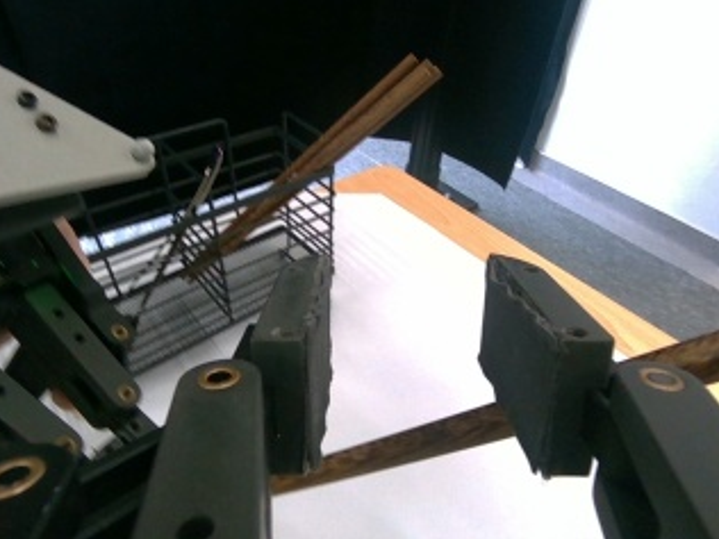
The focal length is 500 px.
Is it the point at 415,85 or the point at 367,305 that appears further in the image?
the point at 367,305

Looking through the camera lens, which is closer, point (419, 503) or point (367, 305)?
point (419, 503)

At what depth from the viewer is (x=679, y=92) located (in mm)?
1465

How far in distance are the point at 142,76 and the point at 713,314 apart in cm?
161.0

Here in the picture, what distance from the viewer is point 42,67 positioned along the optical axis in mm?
947

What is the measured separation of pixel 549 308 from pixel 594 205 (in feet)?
6.246

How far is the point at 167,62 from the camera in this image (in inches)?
42.46

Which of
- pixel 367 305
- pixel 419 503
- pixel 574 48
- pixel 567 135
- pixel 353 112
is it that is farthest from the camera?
pixel 567 135

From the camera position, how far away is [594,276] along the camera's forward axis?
4.903ft

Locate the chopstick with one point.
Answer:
(419, 435)

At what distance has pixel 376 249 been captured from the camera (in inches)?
19.47

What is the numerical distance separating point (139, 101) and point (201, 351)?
91.1cm

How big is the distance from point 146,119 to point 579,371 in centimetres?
123.3

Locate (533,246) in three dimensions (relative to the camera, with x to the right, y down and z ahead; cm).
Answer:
(56.3, -7.4, 159.0)

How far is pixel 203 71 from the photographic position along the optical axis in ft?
3.746

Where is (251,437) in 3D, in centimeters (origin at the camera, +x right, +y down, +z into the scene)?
(-1.2, 1.9, 5.6)

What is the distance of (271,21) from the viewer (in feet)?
3.860

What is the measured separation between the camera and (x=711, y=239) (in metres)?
1.539
